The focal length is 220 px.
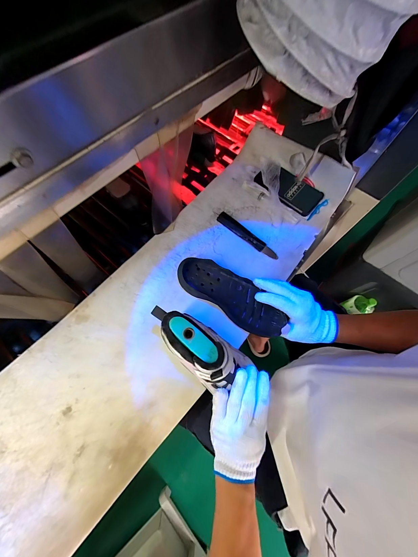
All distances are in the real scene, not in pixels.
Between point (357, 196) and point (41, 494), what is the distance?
873 millimetres

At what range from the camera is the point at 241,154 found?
2.030 feet

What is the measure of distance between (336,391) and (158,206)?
44.5 centimetres

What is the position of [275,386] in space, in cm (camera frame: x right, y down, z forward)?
(13.1, 21.4, 44.4)

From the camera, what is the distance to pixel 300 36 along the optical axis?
0.263m

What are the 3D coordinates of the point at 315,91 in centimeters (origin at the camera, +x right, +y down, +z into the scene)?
(15.2, -26.6, 31.9)

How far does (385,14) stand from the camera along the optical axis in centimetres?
23.3

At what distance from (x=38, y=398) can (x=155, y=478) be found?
0.842 m

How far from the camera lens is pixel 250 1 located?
0.275m

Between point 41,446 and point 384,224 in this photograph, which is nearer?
point 41,446

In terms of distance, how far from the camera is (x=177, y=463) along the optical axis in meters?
1.017

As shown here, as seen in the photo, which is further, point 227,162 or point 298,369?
point 227,162

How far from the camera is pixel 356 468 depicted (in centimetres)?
21.4

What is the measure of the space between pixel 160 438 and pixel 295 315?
31.6cm

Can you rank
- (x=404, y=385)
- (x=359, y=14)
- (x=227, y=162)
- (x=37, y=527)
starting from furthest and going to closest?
1. (x=227, y=162)
2. (x=37, y=527)
3. (x=359, y=14)
4. (x=404, y=385)

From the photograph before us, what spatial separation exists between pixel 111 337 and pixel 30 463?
221 mm

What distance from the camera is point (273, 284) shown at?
436mm

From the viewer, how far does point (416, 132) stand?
394 mm

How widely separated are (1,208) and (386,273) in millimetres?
978

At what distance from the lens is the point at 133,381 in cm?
41.5

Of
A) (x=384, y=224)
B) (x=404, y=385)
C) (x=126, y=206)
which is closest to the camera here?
(x=404, y=385)

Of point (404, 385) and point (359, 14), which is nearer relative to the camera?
point (404, 385)

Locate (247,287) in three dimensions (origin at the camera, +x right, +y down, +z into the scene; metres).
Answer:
(0.081, 0.018, 0.468)
